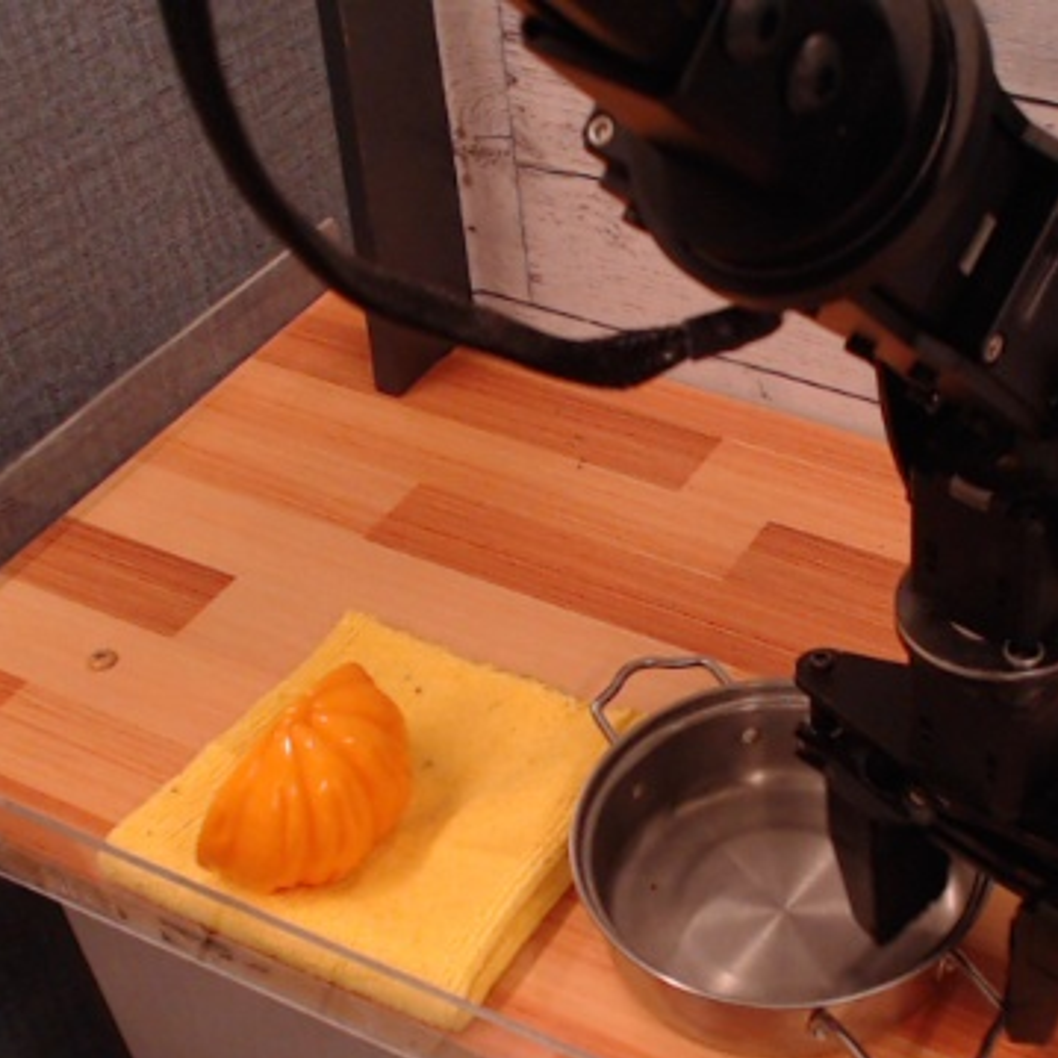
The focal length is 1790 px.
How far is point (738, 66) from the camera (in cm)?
18.9
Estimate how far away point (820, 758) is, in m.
0.408
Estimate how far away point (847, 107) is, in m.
0.206
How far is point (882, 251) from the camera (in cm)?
21.5
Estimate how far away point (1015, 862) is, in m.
0.375
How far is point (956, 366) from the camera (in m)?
0.251
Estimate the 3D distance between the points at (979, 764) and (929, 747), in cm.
1.3
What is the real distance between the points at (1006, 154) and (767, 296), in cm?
4.5
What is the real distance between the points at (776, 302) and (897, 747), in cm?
16.2
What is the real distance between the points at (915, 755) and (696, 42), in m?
0.201
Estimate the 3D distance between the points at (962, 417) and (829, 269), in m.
0.108
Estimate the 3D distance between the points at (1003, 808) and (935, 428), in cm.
7.8
